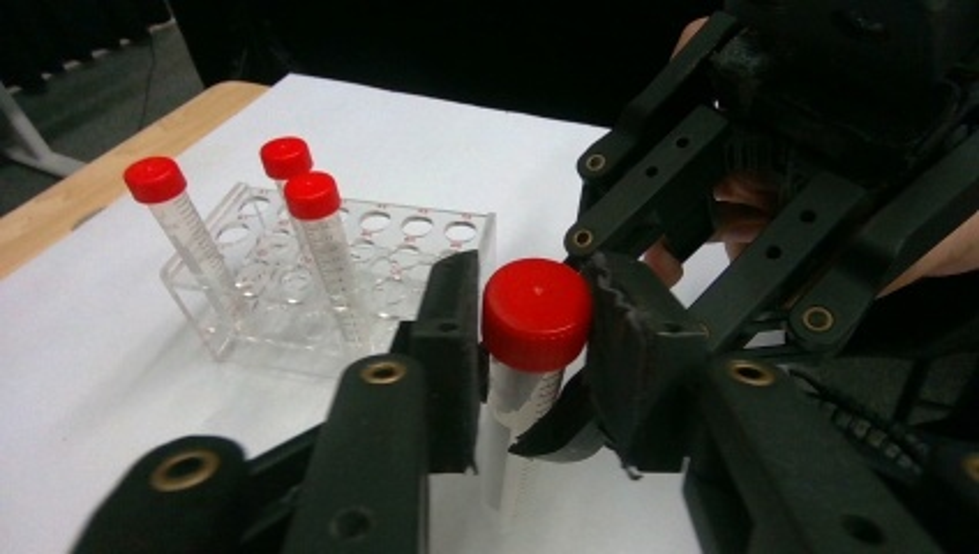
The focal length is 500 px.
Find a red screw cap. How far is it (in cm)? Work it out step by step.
Pixel: (534, 294)
Endpoints: (536, 259), (536, 370)
Span in pixels = 370 - 259 = 111 px
Real span ~ 2.0 cm
Depth = focal length * real span / span in pixels = 500 * 2.0 / 111 = 9.0 cm
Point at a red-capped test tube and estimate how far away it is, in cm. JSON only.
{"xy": [153, 178], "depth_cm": 20.6}
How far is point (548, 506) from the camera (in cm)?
23.9
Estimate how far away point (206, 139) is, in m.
0.46
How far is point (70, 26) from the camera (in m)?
1.87
